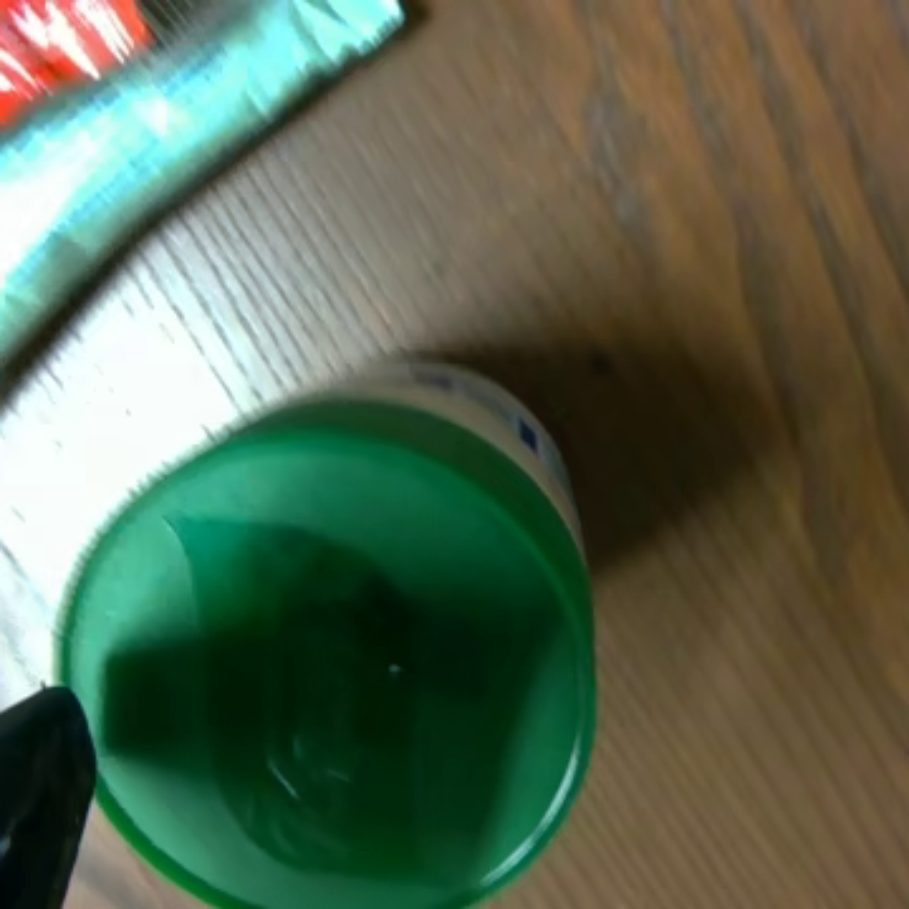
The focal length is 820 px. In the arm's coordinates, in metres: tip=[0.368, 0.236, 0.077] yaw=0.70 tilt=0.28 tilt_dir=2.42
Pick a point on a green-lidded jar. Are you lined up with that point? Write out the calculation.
Green-lidded jar: pixel (329, 665)
Spot straight below the gripper: (480, 751)
Gap right in the image ≈ -0.017 m
Gap up in the image ≈ 0.011 m
Image right, in the arm's axes = (cos(yaw), sin(yaw)) = (cos(0.70), sin(0.70)) = (0.765, 0.644)
Image up, in the arm's axes = (-sin(yaw), cos(yaw)) = (-0.644, 0.765)
Move = gap right × image right + gap up × image up = -0.017 × (0.765, 0.644) + 0.011 × (-0.644, 0.765) = (-0.020, -0.003) m
Goal = tip + move = (0.368, 0.236) + (-0.020, -0.003) = (0.348, 0.233) m
Length of the move = √((-0.020)² + (-0.003)²) = 0.02022 m
Lined up (within 0.02 m)? 0.02022 ≥ 0.02, so no
